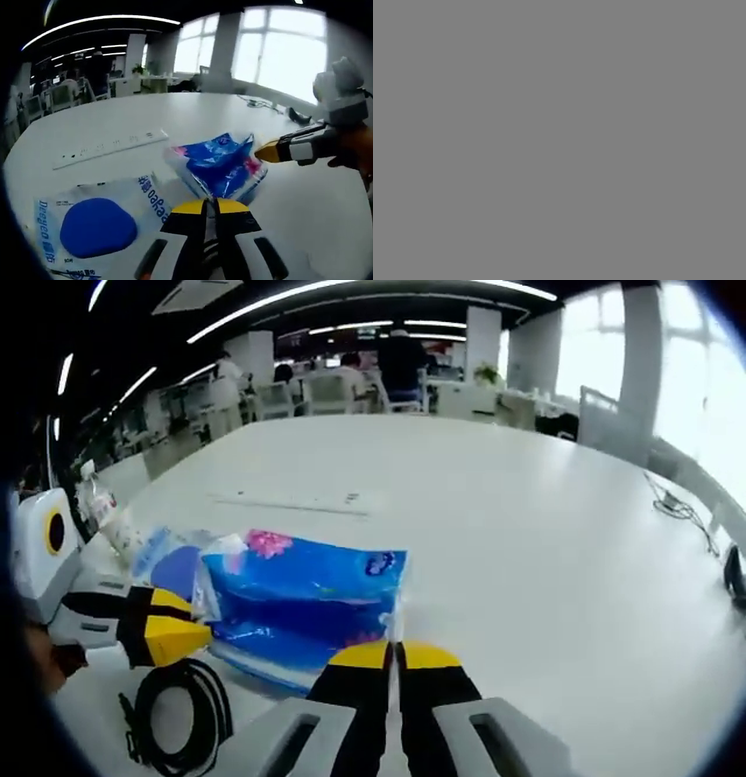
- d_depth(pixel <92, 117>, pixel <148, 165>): 18.0cm.
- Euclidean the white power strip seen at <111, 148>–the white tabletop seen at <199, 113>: 34.8cm.
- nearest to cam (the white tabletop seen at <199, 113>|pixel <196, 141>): Pixel <196, 141>.
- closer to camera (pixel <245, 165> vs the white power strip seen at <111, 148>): Pixel <245, 165>.
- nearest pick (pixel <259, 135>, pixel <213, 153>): Pixel <213, 153>.
